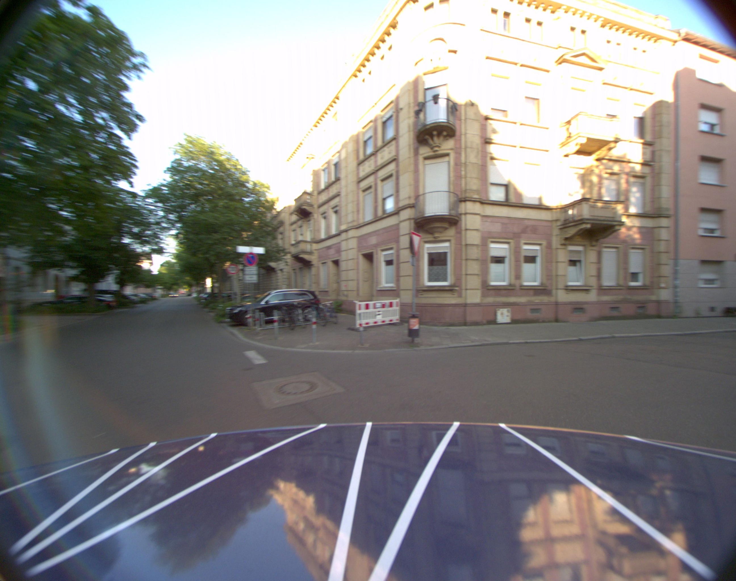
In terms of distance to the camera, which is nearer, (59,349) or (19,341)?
(59,349)

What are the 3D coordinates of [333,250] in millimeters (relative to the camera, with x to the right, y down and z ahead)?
(-2408, -2879, 17170)

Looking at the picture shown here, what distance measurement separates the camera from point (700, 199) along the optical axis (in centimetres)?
1343

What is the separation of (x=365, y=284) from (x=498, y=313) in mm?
6054

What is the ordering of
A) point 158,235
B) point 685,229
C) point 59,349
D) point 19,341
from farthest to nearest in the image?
point 158,235 > point 685,229 > point 19,341 > point 59,349

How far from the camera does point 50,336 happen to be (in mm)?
10689

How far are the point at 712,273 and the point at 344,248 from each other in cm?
2027

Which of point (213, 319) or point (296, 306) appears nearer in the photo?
point (296, 306)

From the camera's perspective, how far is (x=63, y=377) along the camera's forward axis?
17.5 ft

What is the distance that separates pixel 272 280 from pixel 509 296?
24882mm

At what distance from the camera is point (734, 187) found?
1402cm

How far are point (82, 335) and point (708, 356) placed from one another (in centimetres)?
2078

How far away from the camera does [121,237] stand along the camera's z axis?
2102 centimetres

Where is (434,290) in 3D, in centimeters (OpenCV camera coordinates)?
(263, -14, 1039)

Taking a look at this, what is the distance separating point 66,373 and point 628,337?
16.1 meters

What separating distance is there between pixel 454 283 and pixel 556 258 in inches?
200

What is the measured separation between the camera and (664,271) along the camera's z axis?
12829 millimetres

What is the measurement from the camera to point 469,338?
29.1 feet

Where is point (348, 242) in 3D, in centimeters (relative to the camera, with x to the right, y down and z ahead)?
(-121, -302, 1519)

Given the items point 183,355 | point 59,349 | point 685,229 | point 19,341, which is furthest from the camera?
point 685,229

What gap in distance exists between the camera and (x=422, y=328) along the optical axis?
1058 centimetres

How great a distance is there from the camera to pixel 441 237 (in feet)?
34.1
